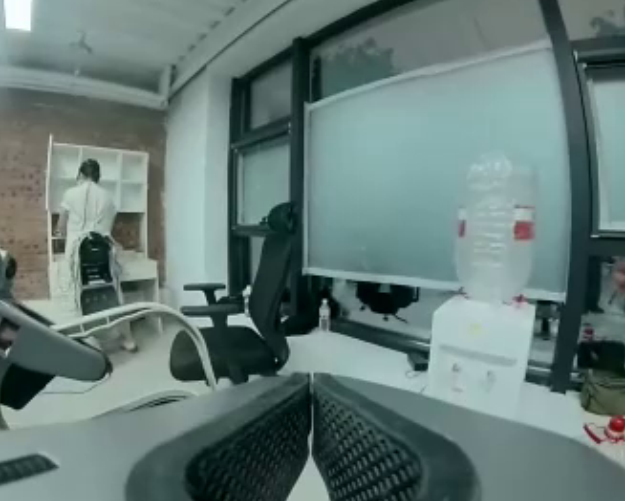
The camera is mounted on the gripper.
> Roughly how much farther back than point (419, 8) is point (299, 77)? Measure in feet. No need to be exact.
2
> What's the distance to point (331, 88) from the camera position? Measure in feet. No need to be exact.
6
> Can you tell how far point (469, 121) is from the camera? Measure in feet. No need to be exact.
4
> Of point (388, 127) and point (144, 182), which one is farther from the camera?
point (144, 182)
